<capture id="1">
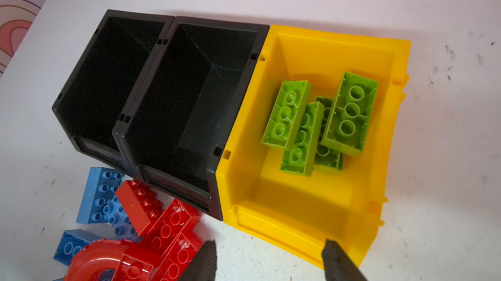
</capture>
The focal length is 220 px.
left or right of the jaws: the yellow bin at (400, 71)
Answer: Right
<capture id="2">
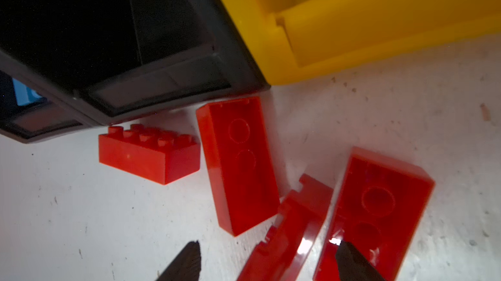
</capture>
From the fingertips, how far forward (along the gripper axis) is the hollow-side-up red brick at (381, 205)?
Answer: Roughly 1.1 centimeters
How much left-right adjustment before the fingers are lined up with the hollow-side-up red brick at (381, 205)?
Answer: Right by 4.9 centimeters
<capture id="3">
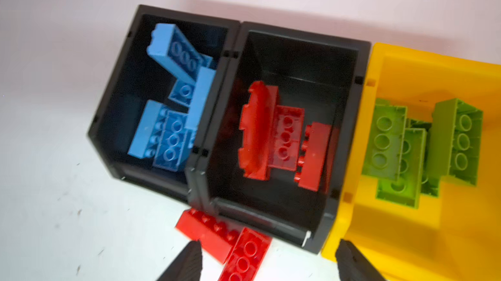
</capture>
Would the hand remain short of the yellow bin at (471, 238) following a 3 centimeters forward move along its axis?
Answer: Yes
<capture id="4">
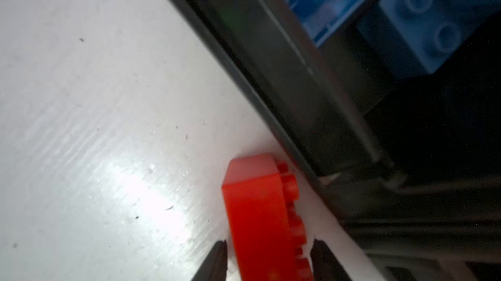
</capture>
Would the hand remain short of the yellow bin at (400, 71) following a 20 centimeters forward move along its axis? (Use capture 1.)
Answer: No
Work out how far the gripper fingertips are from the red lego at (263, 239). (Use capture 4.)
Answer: Roughly 2.9 centimeters
